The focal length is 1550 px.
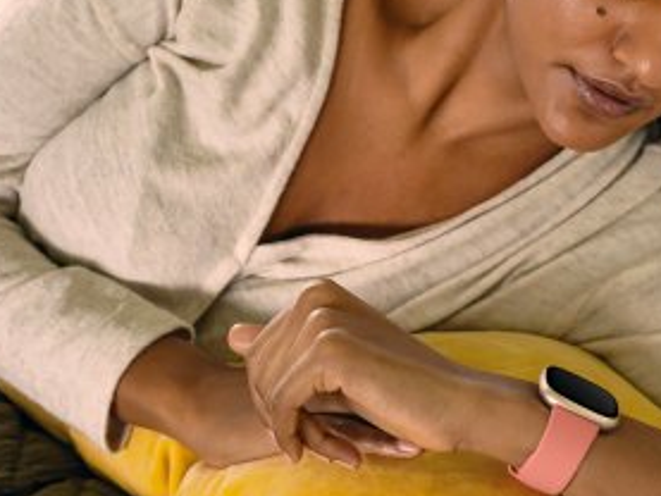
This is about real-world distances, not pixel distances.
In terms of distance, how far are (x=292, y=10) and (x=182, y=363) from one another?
0.85 feet

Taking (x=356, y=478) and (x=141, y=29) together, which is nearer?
(x=356, y=478)

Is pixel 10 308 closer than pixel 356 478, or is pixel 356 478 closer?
pixel 356 478

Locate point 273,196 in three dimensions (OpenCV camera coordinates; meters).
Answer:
(-0.04, -0.04, 1.12)

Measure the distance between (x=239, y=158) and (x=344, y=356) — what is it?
0.81 feet

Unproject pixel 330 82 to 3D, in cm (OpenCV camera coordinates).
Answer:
(0, -12, 112)

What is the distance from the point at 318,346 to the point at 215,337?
0.26 meters

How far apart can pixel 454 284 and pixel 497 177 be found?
91 millimetres

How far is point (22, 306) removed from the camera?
1.08 metres

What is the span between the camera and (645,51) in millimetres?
957

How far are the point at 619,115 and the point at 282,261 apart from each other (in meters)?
0.27

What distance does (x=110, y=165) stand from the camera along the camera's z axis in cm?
113

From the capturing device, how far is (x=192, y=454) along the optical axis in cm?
105

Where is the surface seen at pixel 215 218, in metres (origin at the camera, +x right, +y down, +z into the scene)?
(-0.08, -0.02, 1.14)

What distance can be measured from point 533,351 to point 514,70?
22 centimetres

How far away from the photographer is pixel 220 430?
1.00 m

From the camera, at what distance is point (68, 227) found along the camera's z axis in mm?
1153

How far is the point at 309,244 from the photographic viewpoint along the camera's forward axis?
1.13 m

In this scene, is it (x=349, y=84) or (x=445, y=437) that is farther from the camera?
(x=349, y=84)

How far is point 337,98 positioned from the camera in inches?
44.8

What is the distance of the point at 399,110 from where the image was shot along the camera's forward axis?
1155mm
